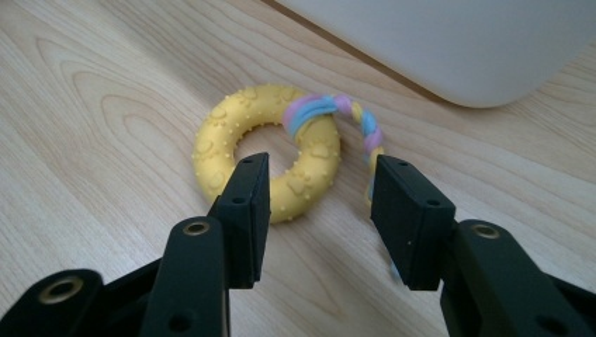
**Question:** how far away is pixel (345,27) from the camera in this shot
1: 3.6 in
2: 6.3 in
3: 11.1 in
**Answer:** 2

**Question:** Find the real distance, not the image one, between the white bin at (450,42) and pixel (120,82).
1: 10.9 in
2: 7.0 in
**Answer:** 2

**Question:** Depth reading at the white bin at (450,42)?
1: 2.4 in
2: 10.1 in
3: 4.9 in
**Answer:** 3

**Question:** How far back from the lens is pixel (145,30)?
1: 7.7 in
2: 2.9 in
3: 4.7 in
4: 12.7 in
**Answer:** 1

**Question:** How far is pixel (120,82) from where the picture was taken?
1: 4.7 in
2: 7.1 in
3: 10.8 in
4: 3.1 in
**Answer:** 2

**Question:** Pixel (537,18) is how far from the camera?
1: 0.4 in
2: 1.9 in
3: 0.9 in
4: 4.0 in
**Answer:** 4

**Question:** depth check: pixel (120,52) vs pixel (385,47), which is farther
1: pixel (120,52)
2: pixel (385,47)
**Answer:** 1

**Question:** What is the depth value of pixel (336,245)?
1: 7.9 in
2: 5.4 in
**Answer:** 2

